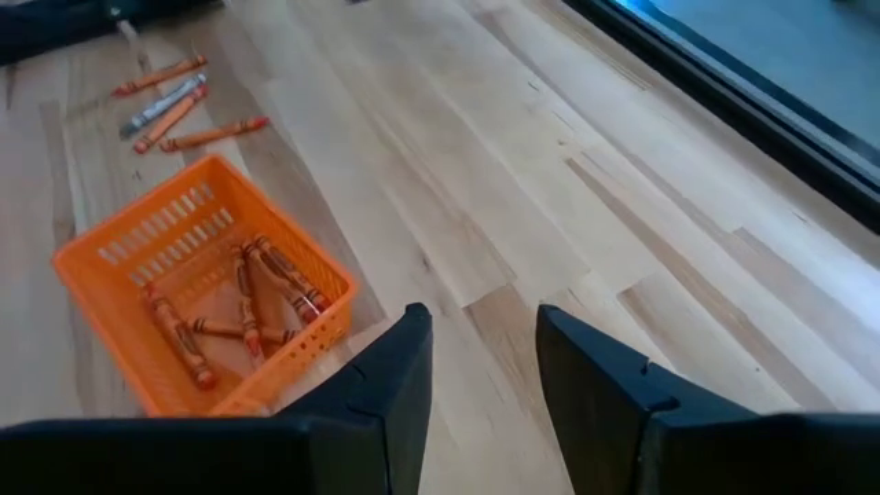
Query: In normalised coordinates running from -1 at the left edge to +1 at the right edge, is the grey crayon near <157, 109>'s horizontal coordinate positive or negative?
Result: negative
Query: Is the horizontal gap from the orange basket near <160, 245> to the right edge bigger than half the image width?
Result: yes
